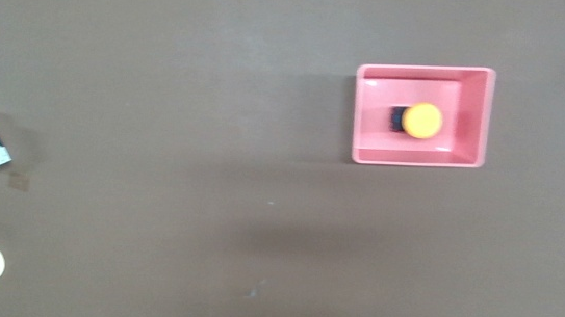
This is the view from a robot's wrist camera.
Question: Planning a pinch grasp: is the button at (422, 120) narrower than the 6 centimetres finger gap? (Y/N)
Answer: Y

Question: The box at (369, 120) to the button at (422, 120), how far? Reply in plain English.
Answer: Best guess: 9.0 centimetres.

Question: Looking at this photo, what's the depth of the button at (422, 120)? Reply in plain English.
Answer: Around 43.7 centimetres.

